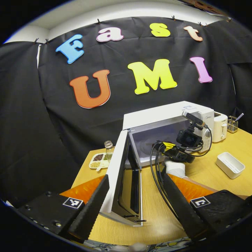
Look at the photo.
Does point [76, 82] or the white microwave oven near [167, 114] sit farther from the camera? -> Point [76, 82] is the farther one.
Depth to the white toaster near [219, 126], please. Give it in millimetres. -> I'd estimate 443 mm.
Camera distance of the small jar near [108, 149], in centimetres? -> Looks like 43.0 cm.
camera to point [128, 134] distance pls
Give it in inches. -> Around 17.0 in.
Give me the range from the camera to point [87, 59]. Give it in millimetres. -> That's 714 mm.
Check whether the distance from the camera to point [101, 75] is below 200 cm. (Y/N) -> Y
